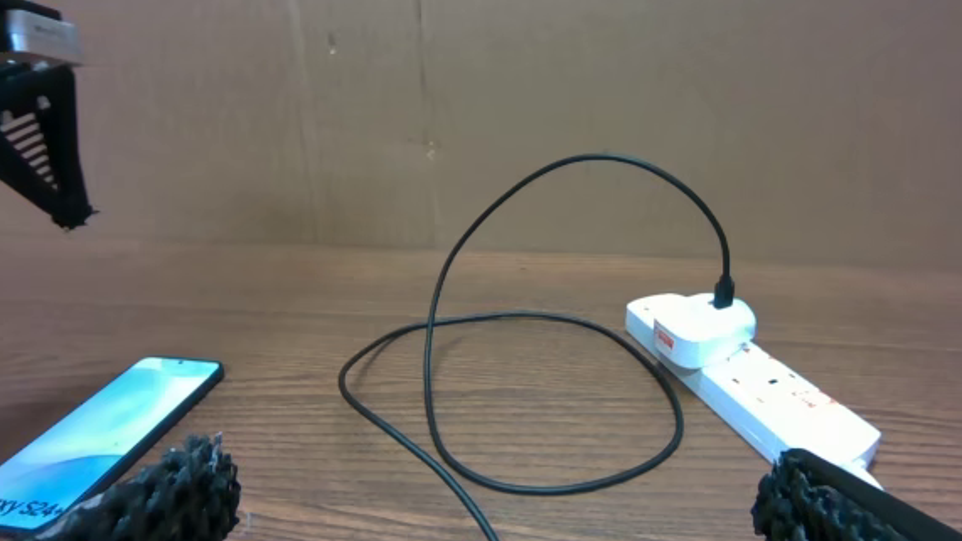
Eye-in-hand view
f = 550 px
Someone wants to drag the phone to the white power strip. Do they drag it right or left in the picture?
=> Right
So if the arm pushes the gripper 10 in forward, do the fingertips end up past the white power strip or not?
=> Yes
